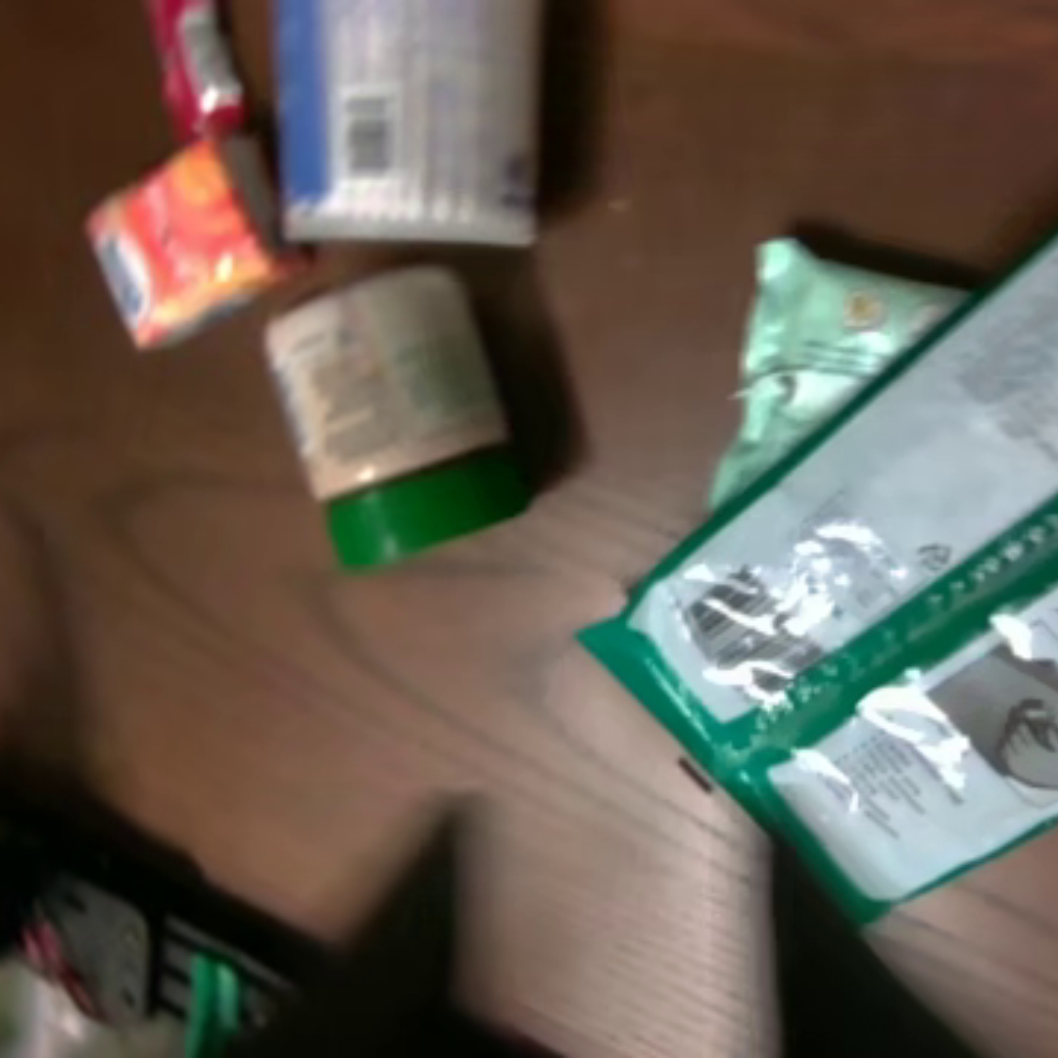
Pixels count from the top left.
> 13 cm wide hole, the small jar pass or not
Yes.
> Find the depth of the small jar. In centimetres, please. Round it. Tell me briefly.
Estimated at 28 cm.
